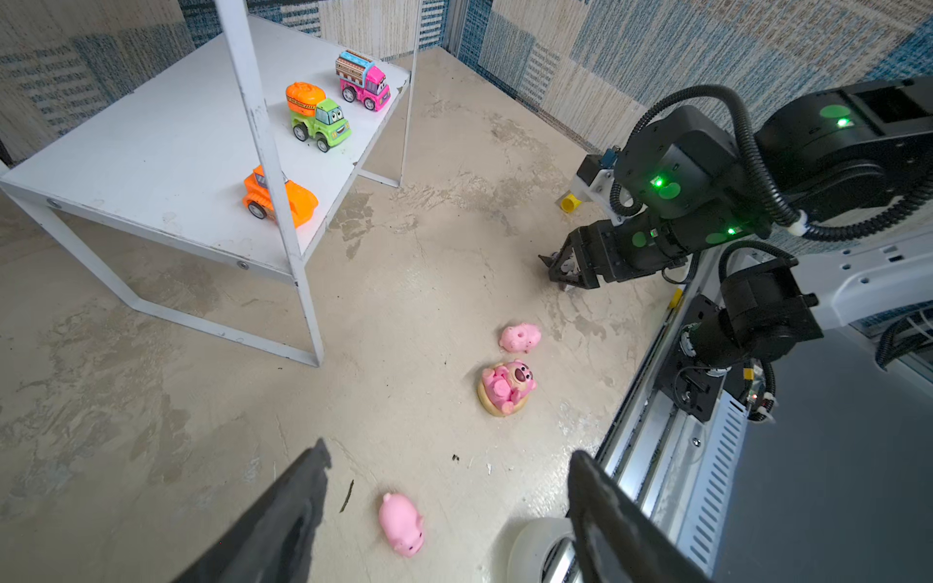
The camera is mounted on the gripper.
depth reading for the small pink pig located at x=400, y=519	0.278 metres
width of the pink bear located at x=510, y=383	0.053 metres
